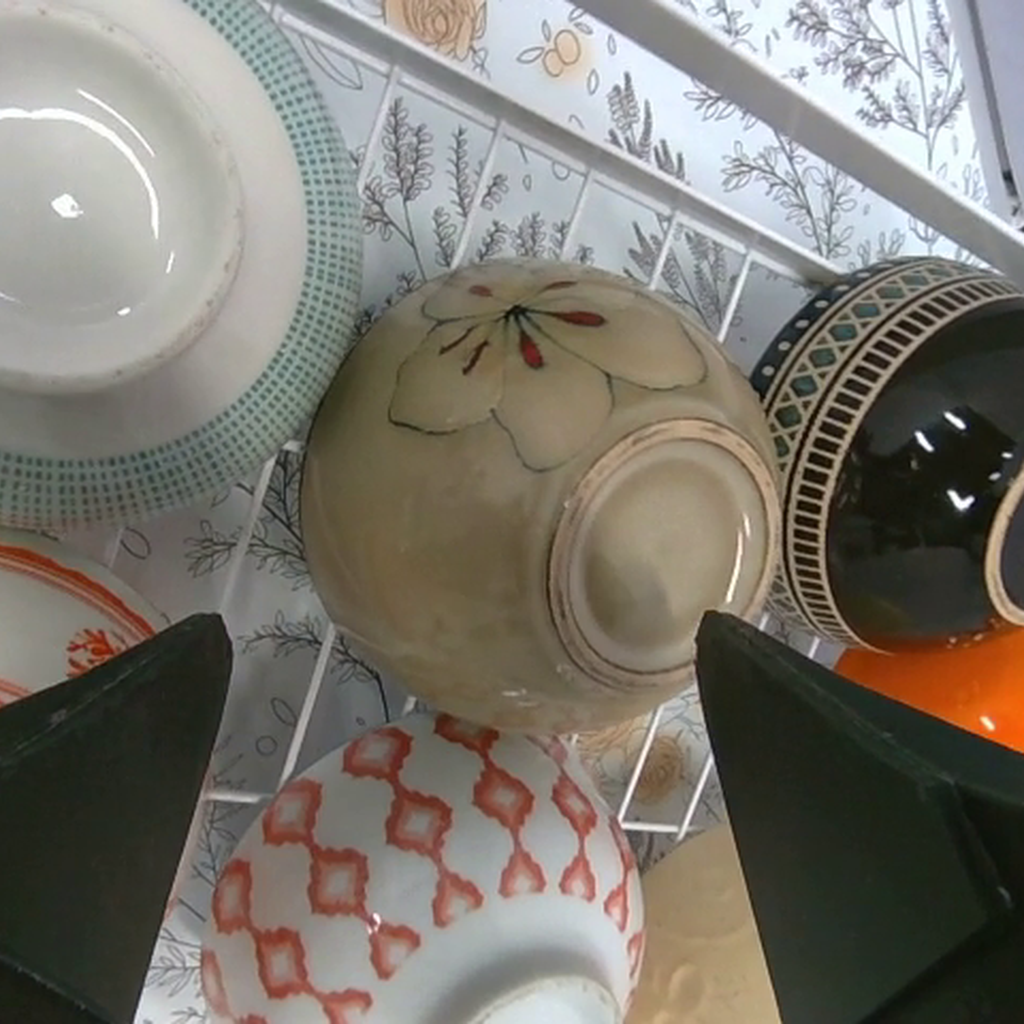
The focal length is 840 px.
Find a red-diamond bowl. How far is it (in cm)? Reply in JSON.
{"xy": [425, 897], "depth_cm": 16.9}
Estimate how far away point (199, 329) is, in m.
0.117
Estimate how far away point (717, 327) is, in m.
0.278
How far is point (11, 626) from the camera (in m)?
0.141
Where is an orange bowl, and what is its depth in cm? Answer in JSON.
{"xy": [1012, 694], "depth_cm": 24.2}
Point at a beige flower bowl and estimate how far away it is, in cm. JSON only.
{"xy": [532, 491], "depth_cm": 15.1}
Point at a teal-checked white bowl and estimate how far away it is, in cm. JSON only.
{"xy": [41, 235], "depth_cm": 10.7}
